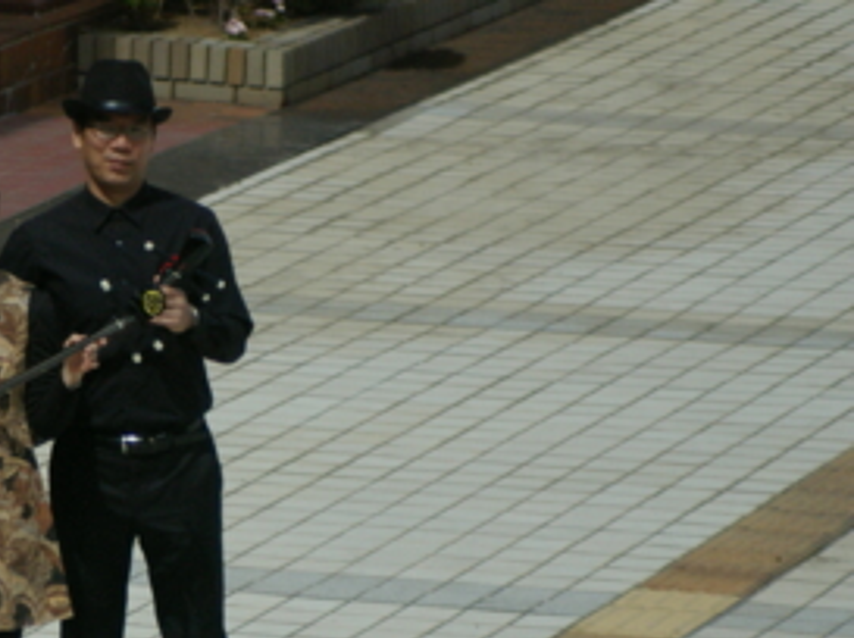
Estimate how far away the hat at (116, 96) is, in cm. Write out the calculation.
Edge pixels: (65, 112), (171, 109)
Real span ≈ 23.8 cm
Span in pixels = √((171 - 65)² + (112 - 109)²) = 106 px
Focal length ≈ 7760 px
Depth = focal length × real span / span in pixels = 7760 × 23.8 / 106 = 1742.3 cm
